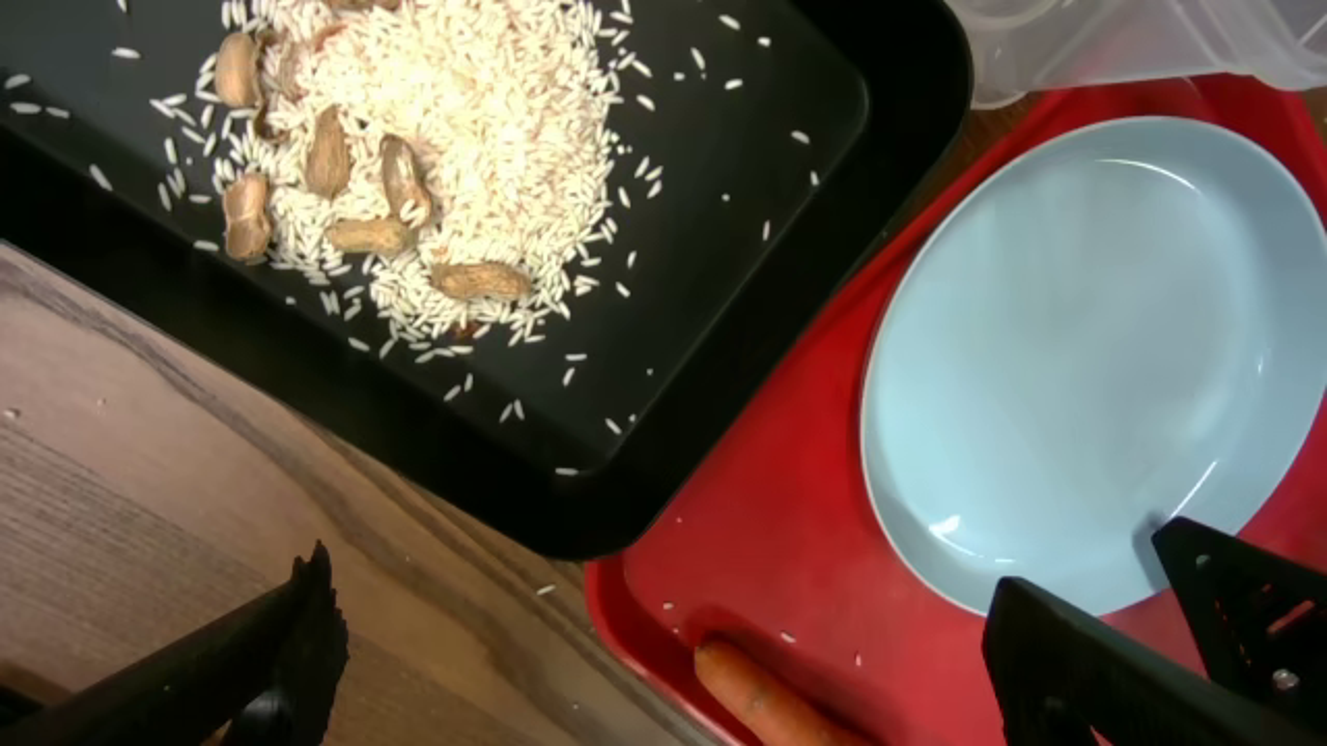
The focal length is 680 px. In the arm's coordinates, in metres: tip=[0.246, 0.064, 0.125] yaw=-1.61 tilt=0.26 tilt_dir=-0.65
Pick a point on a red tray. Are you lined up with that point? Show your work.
Red tray: at (761, 560)
Where the gripper would land: (601, 376)
Error right in the image: about 0.060 m
Error up in the image: about -0.075 m
Image right, in the arm's axes = (cos(yaw), sin(yaw)) = (cos(-1.61), sin(-1.61)) = (-0.039, -0.999)
Image up, in the arm's axes = (-sin(yaw), cos(yaw)) = (0.999, -0.039)
Move = error right * image right + error up * image up = 0.060 * (-0.039, -0.999) + (-0.075) * (0.999, -0.039) = (-0.077, -0.057) m
Target = tip + move = (0.246, 0.064) + (-0.077, -0.057) = (0.169, 0.007) m
Distance to move = sqrt((-0.077)^2 + (-0.057)^2) = 0.096 m
Lined up (within 0.02 m)? 0.096 >= 0.02, so no
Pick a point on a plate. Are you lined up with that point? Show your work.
Plate: at (1099, 363)
Where the gripper would land: (601, 376)
Error right in the image: about 0.189 m
Error up in the image: about 0.000 m
Image right, in the arm's axes = (cos(yaw), sin(yaw)) = (cos(-1.61), sin(-1.61)) = (-0.039, -0.999)
Image up, in the arm's axes = (-sin(yaw), cos(yaw)) = (0.999, -0.039)
Move = error right * image right + error up * image up = 0.189 * (-0.039, -0.999) + 0.000 * (0.999, -0.039) = (-0.007, -0.189) m
Target = tip + move = (0.246, 0.064) + (-0.007, -0.189) = (0.239, -0.125) m
Distance to move = sqrt((-0.007)^2 + (-0.189)^2) = 0.189 m
Lined up (within 0.02 m)? 0.189 >= 0.02, so no
